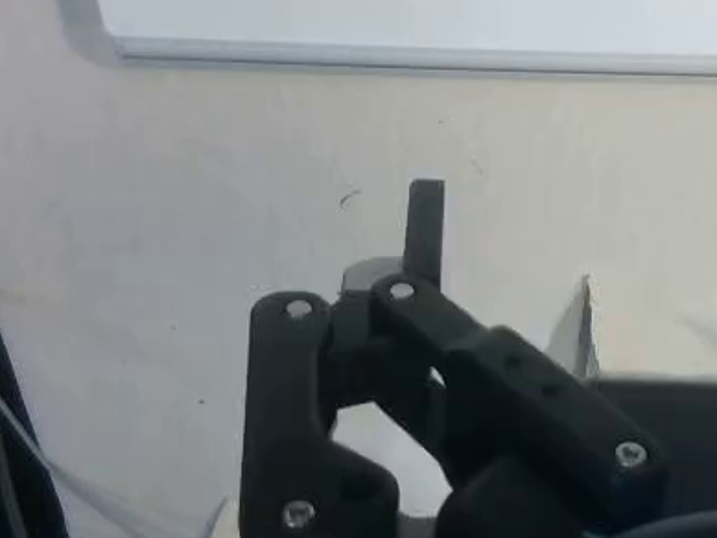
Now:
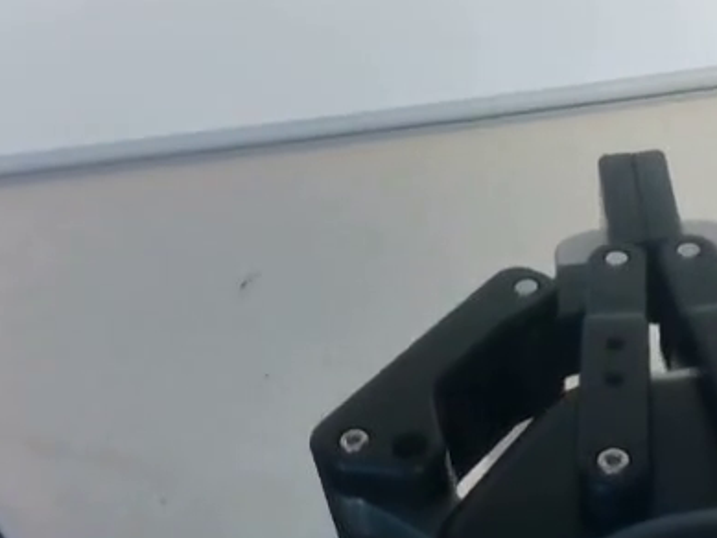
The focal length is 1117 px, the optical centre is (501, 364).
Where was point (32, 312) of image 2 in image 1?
[131, 195]
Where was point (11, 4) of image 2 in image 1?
out of view
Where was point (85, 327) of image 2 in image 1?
[180, 218]
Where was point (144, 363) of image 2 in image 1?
[227, 262]
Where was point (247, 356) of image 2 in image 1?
[329, 269]
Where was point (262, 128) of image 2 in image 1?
[411, 48]
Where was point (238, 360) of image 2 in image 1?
[319, 271]
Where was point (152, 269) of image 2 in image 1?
[262, 170]
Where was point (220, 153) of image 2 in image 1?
[363, 67]
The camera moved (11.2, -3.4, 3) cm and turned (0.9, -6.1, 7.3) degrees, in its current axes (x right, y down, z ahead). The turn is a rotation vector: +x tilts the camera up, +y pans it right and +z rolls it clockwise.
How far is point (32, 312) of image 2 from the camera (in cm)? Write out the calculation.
Same point in image 1: (131, 195)
Lens distortion: small
Corrected for the turn = (131, 195) rotated by (-0.9, 6.1, -7.3) degrees = (243, 257)
Shift in x = 243 - 32 = 211 px
Pixels from centre = 243 - 501 = -258 px
Depth = (focal length × move right - pixels from centre × move ahead) / shift = (1117 × 11.2 - (-258) × 3) / 211 = (12510.4 - (-774)) / 211 = 13284.4 / 211 = 63.0 cm
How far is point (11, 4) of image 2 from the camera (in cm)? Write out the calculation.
Same point in image 1: out of view, so can't triangulate
Depth by eye ≈ 50.0 cm
